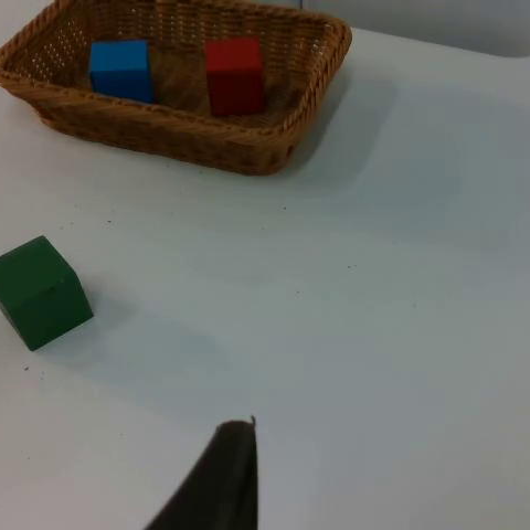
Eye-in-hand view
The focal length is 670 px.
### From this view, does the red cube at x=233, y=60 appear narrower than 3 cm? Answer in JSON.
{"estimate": false}

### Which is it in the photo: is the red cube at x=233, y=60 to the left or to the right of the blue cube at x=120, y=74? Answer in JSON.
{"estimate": "right"}

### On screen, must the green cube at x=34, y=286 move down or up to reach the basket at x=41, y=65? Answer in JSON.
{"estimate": "up"}

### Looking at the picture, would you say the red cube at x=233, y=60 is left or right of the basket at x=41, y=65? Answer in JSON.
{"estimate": "right"}

